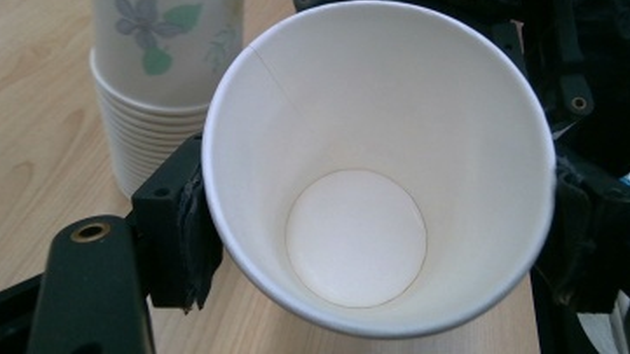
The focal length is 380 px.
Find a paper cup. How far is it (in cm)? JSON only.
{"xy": [379, 156], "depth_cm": 13.5}
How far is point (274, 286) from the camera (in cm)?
6.4
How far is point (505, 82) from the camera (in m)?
0.086
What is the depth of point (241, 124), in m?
0.090
